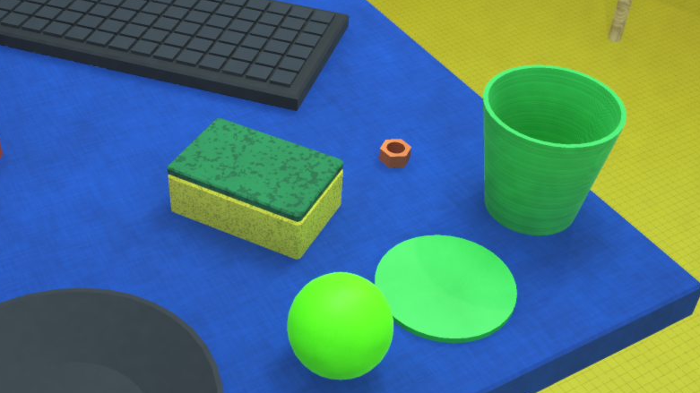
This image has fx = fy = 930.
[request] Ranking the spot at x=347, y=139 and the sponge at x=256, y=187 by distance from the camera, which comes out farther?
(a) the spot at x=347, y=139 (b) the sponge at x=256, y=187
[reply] a
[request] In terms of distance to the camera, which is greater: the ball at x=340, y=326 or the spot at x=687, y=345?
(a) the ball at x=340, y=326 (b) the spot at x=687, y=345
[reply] b
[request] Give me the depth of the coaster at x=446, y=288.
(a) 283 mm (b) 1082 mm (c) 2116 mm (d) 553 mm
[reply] d
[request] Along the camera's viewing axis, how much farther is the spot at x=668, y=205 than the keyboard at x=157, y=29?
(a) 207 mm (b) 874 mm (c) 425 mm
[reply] b
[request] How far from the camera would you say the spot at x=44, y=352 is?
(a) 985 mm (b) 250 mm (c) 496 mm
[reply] c
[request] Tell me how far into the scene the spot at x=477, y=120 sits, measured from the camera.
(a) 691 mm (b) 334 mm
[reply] a
